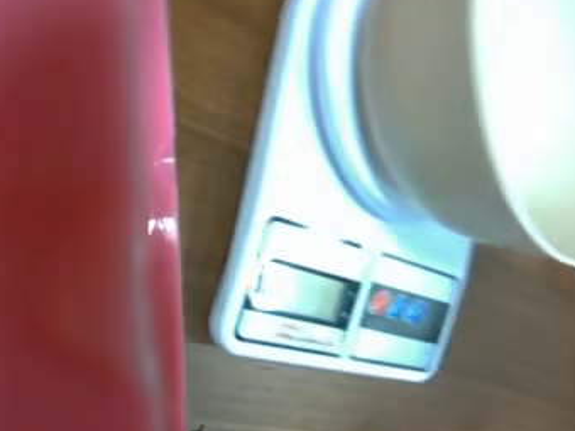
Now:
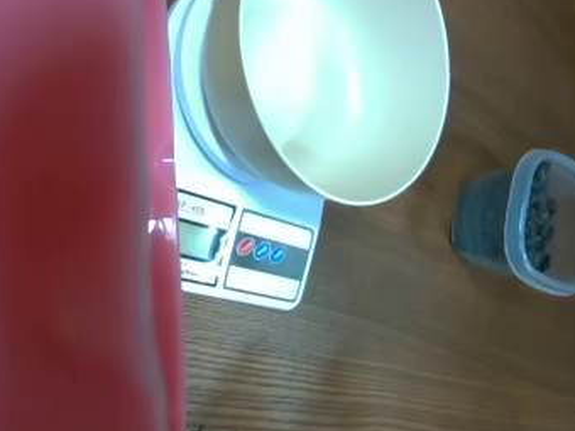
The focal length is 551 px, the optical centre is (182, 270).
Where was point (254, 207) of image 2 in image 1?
[395, 250]
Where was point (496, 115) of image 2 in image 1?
out of view
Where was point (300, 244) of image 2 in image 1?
[440, 296]
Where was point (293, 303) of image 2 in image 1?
[425, 373]
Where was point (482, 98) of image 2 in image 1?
out of view
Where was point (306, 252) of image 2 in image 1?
[447, 307]
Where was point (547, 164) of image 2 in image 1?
out of view
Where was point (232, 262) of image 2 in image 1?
[362, 324]
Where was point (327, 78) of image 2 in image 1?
[501, 78]
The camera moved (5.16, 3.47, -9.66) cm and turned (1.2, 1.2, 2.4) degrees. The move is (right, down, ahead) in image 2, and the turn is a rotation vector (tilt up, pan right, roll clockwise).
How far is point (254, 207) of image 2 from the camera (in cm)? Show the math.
In image 1: (395, 250)
Lens distortion: small
Corrected for the turn = (395, 250) rotated by (-1.2, -1.2, -2.4) degrees = (381, 253)
Shift in x = 381 − 254 = 127 px
Pixels from centre = 381 − 182 = 199 px
Depth = (focal length × move right − pixels from centre × move ahead) ÷ shift = (551 × 5.16 − 199 × (-9.66)) ÷ 127 = (2843.16 − (-1922.34)) ÷ 127 = 4765.5 ÷ 127 = 37.5 cm
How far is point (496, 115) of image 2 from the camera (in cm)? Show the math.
In image 1: out of view, so can't triangulate
Depth ≈ 55.4 cm
